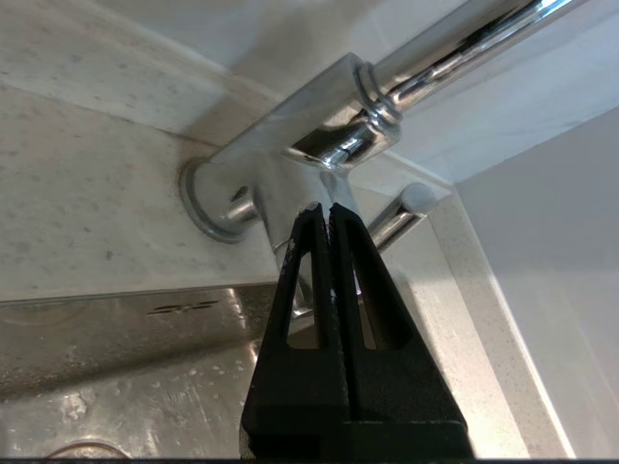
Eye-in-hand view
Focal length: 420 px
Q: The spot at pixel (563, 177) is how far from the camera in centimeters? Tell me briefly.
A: Depth: 50.1cm.
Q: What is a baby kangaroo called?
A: A joey
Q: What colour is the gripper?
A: The gripper is black.
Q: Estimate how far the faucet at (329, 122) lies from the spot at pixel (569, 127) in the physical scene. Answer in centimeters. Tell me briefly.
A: About 45.0cm, straight-line.
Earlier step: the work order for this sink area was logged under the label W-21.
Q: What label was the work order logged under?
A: W-21
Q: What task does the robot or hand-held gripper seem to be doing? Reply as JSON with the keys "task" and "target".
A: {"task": "reaching toward the tap, perhaps to operate it", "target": "faucet"}
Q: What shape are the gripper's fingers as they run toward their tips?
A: Tapered, narrowing to the tips
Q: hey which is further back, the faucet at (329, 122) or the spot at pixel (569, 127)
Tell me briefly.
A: The spot at pixel (569, 127), I'd say.
